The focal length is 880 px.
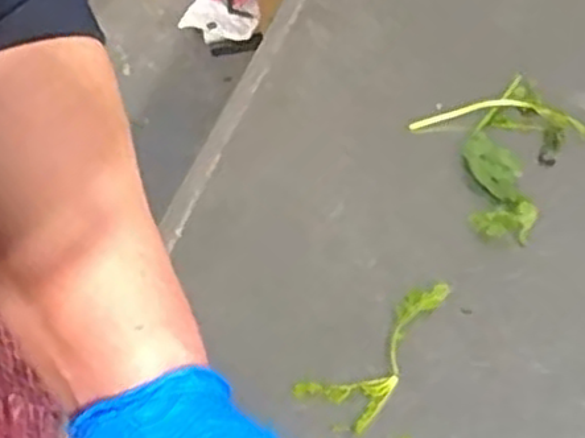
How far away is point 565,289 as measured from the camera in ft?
1.828

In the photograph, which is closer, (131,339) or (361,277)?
(131,339)

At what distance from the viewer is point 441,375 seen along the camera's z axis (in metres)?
0.520

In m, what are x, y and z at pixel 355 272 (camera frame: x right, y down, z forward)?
(0.041, 0.035, 0.572)

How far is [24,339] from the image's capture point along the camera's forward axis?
31.7 centimetres

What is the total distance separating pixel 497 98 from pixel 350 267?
0.190 m

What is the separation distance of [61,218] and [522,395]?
313 millimetres

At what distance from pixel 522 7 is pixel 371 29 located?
131 millimetres

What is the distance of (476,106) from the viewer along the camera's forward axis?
2.163ft

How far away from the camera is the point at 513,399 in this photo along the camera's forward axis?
50.8cm

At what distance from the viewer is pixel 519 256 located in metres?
0.575

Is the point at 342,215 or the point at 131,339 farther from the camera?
the point at 342,215

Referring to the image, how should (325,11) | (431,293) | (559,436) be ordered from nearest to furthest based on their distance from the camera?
(559,436) → (431,293) → (325,11)

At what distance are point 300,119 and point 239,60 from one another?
53.56 inches

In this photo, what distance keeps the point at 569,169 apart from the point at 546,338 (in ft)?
0.470

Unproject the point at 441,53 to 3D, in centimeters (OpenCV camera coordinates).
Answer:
(12.1, -13.4, 71.4)

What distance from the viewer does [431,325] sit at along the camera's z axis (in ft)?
1.782

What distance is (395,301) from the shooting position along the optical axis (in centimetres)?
55.2

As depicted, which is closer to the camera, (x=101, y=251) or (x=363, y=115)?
(x=101, y=251)

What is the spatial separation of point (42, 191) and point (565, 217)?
395 millimetres

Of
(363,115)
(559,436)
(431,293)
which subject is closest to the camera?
(559,436)

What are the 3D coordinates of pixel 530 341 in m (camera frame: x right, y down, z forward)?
(0.145, 0.074, 0.533)

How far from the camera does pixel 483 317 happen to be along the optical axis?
54.5 cm
